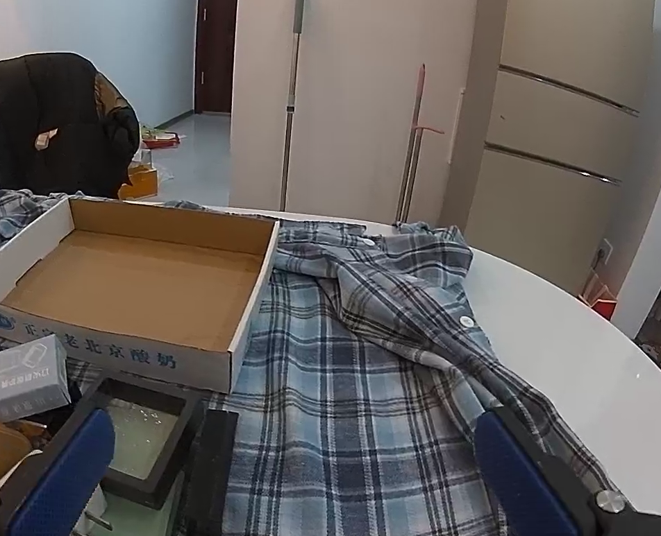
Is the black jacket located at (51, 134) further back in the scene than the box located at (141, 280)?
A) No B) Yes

B) Yes

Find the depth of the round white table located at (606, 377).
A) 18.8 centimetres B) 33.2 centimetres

B) 33.2 centimetres

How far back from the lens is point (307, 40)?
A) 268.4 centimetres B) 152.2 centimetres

B) 152.2 centimetres

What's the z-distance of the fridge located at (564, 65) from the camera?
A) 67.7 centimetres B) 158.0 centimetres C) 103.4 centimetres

C) 103.4 centimetres

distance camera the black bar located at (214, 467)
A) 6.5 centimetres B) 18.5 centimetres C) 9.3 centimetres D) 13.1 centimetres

B) 18.5 centimetres

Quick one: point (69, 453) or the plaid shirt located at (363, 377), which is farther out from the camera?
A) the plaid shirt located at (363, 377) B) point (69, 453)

A) the plaid shirt located at (363, 377)

